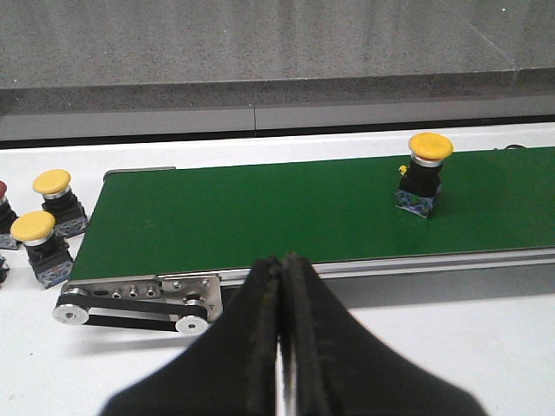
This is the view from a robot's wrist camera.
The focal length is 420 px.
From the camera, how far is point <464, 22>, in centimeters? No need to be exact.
Measured from the camera, point <464, 22> is 75 centimeters away.
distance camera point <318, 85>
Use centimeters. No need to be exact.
The camera is separated from point <318, 85> by 60 centimeters.
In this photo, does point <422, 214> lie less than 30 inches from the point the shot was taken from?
Yes
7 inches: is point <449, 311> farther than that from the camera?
Yes
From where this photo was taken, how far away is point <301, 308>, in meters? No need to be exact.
Point <301, 308> has a depth from the camera of 0.09 meters.
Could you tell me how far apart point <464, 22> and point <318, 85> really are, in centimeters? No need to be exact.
The straight-line distance between point <464, 22> and point <318, 85> is 34 centimeters.
